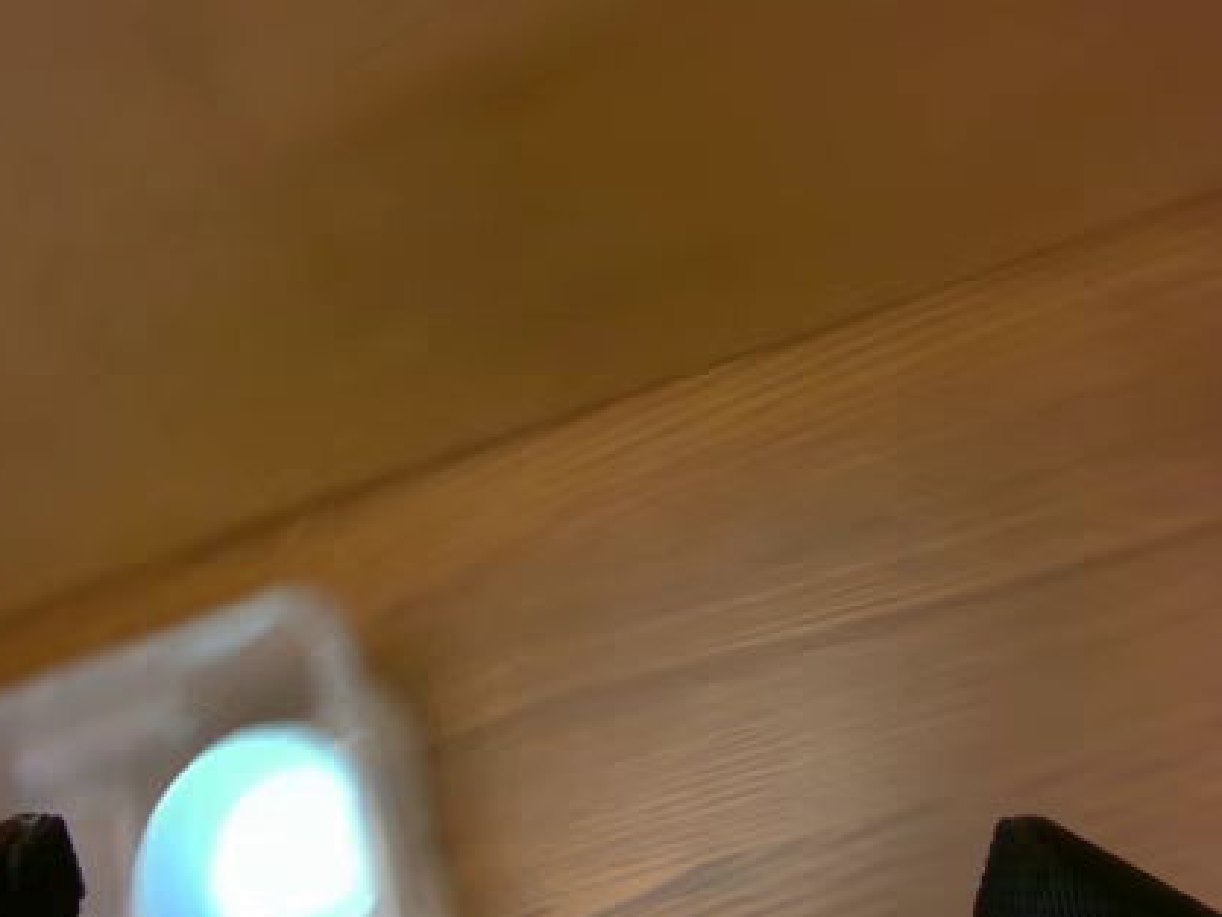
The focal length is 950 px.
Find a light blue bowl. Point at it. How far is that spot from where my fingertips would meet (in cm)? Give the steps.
Where the fingertips would meet: pixel (511, 872), depth ≈ 9.5 cm
Light blue bowl: pixel (250, 874), depth ≈ 47.8 cm
Ahead = object depth − fingertip depth = 47.8 − 9.5 = 38.3 cm
Right of the fingertips ≈ -13.2 cm
Down from the fingertips ≈ 14.2 cm
Straight-line distance = √(ahead² + right² + down²) = √(38.3² + (-13.2)² + 14.2²) = 42.9 cm
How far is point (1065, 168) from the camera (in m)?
0.462
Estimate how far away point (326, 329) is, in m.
0.439
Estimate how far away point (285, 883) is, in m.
0.473
